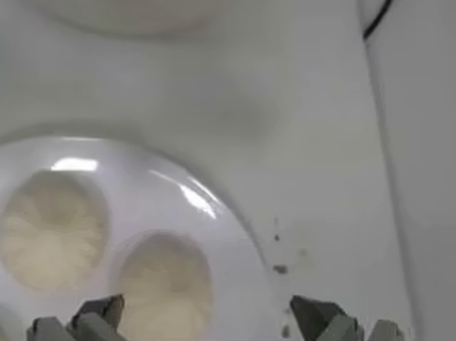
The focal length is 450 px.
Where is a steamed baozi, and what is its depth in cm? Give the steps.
Position in the image: (51, 229)
Edge pixels: (15, 278), (87, 187)
Apparent size = sqrt((87 - 15)**2 + (278 - 187)**2) = 116 px
Actual size ~ 8.6 cm
Depth = focal length * actual size / apparent size = 450 * 8.6 / 116 = 33.4 cm
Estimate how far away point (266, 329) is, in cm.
37.9
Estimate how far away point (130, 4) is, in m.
0.36
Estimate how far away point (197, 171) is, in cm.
40.3
